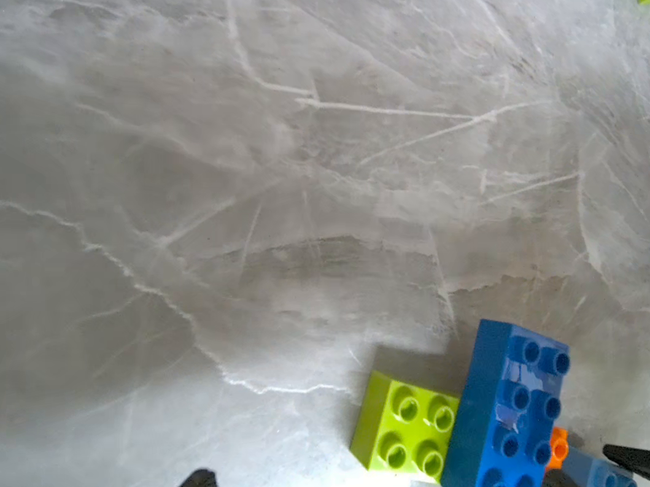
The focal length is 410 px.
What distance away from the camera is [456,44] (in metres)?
0.19

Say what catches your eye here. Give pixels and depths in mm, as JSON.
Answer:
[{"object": "lime square", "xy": [406, 427], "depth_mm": 151}]

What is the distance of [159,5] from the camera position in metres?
0.15

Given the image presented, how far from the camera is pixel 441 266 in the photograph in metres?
0.18

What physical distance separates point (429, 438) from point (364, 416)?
26 millimetres

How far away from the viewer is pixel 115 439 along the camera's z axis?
14.2 centimetres

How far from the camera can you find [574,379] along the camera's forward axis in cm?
20.1

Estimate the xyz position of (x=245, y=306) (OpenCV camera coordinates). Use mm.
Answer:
(-28, 22, 156)

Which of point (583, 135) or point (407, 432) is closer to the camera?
point (407, 432)

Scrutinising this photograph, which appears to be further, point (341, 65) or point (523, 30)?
point (523, 30)

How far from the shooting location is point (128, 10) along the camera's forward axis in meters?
0.15

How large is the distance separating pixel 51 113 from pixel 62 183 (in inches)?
0.81

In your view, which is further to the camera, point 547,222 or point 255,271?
point 547,222

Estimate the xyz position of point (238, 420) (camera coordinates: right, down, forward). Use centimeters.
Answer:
(-3.0, 6.0, 15.2)

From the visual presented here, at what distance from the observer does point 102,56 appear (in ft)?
0.49

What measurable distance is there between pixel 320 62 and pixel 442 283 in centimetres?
10.1

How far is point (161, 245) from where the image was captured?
0.490 ft

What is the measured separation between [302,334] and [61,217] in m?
0.09
